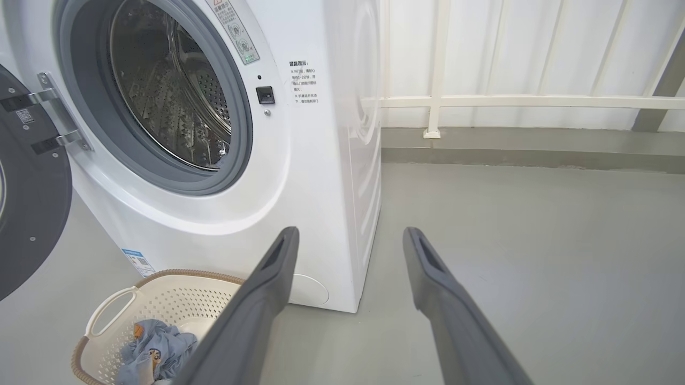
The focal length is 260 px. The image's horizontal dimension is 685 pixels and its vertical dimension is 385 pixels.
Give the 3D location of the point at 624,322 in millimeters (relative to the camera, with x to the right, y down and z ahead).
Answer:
(549, 255, 473)

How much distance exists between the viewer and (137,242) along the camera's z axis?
0.575m

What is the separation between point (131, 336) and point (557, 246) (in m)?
0.974

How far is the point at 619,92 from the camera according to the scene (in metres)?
0.922

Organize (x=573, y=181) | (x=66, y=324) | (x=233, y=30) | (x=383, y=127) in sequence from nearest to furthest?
(x=233, y=30), (x=66, y=324), (x=573, y=181), (x=383, y=127)

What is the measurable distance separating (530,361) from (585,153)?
34.32 inches

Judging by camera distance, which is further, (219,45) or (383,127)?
(383,127)

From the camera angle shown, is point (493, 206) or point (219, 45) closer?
point (219, 45)

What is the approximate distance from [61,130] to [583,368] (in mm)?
971

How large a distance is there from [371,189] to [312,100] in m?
0.335

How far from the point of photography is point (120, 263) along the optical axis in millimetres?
755

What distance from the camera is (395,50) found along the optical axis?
1015 mm

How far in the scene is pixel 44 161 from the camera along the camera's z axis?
0.405m

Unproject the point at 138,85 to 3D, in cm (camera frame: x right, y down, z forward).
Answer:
(-42.3, -22.2, 54.3)

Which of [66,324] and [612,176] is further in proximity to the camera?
[612,176]

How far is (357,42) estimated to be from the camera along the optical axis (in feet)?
1.267

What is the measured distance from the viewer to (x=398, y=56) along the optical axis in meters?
1.024

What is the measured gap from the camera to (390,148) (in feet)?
3.631

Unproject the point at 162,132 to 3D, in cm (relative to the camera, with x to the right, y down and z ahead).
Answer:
(-38.4, -12.5, 56.7)

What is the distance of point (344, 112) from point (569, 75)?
106.3 cm

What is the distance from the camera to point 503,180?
0.948 metres

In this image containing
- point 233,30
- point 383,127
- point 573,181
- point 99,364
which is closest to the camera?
point 233,30

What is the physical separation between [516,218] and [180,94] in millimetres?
994
